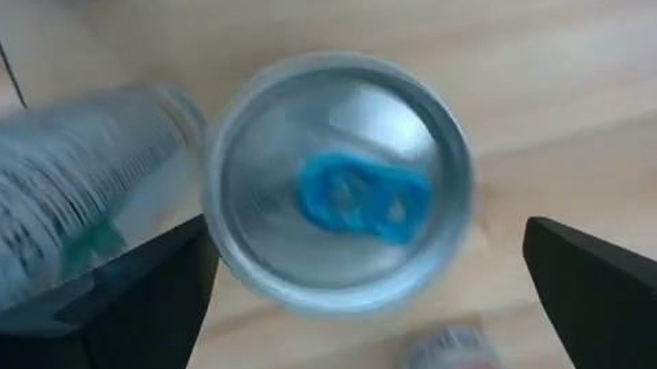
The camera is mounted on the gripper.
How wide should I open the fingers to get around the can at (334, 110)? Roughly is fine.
6 cm
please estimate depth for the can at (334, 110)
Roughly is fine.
10 cm
